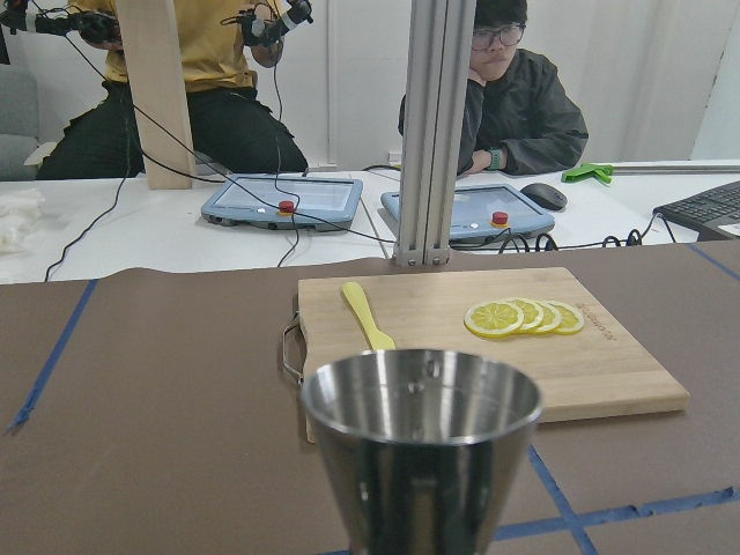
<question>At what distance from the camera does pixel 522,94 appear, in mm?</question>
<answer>~1399 millimeters</answer>
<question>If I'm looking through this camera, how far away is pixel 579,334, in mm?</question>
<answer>~536 millimeters</answer>
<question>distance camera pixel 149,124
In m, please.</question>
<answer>~1.135 meters</answer>
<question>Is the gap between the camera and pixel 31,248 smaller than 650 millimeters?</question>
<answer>no</answer>
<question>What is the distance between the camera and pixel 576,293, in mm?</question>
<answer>~609 millimeters</answer>
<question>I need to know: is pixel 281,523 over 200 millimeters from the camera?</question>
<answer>yes</answer>
